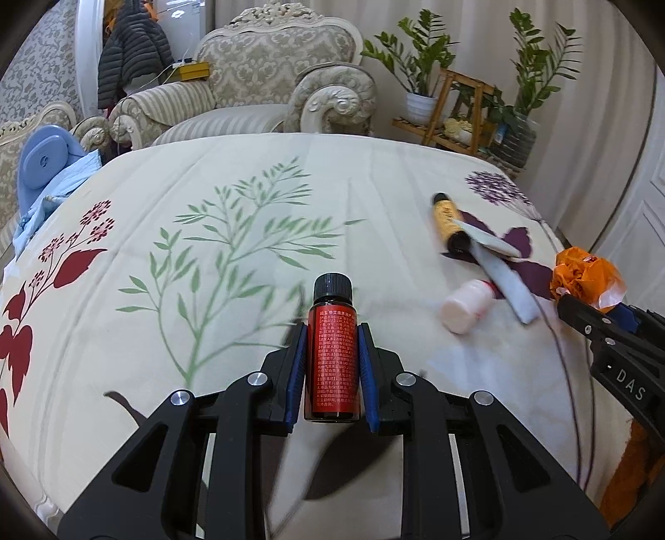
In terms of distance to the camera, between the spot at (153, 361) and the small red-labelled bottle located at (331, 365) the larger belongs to the spot at (153, 361).
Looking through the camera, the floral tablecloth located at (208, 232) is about 199 millimeters away.
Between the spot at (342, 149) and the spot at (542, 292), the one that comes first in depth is the spot at (542, 292).
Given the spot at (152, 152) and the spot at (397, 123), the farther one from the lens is the spot at (397, 123).
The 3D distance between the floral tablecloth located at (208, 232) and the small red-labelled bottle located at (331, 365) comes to 162 millimeters.
